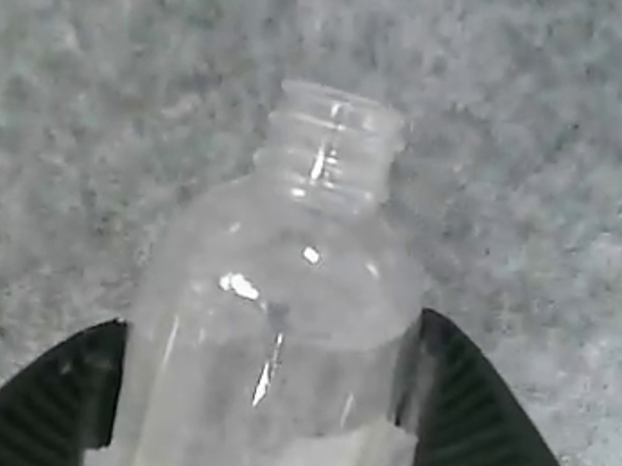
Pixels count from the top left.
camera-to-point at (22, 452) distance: 97 mm
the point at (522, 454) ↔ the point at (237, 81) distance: 79 mm
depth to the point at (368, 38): 149 mm
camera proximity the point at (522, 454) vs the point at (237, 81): The point at (522, 454)
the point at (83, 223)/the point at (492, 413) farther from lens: The point at (83, 223)
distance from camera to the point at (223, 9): 139 mm
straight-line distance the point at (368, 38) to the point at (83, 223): 62 mm
